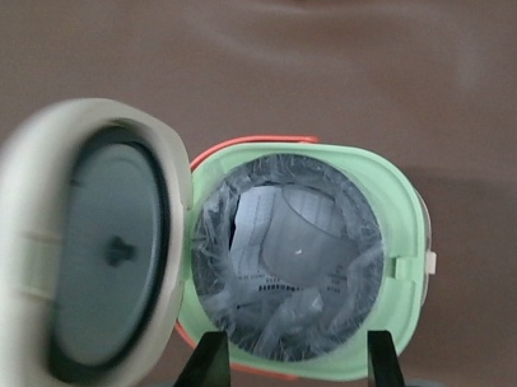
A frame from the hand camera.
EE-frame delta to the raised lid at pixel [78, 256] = 4 inches to the left, then 1 inch up, then 2 inches forward
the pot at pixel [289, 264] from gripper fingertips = 4 inches
